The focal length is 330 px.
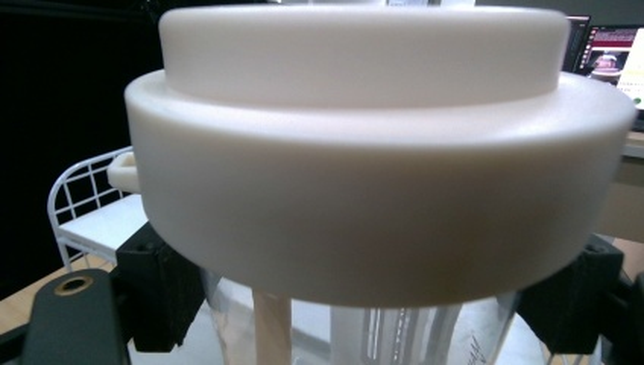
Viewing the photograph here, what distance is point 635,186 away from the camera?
1227 millimetres

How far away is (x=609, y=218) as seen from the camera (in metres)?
1.310

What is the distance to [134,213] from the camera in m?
0.326

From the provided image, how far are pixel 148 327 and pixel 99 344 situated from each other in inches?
0.94

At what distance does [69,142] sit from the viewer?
1.079 metres

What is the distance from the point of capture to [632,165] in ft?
3.949

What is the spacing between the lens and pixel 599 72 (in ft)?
5.244

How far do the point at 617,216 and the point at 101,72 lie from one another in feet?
6.552

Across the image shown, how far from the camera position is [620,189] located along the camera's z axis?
4.111 ft

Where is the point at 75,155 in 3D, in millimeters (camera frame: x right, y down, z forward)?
(-829, -93, 1105)

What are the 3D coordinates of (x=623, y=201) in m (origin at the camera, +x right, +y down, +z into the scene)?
(1.170, 0.070, 1.264)

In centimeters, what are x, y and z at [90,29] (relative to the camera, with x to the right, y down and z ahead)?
(-75.2, -50.2, 106.7)

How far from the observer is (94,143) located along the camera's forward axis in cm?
115.0

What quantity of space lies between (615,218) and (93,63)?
2017 millimetres

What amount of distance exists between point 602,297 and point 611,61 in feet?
6.857

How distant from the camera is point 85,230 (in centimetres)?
29.3

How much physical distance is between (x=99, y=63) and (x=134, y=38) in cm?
16.5

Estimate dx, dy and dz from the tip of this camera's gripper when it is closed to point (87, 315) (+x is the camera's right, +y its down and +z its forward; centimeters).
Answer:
(-5.0, 1.5, -5.4)
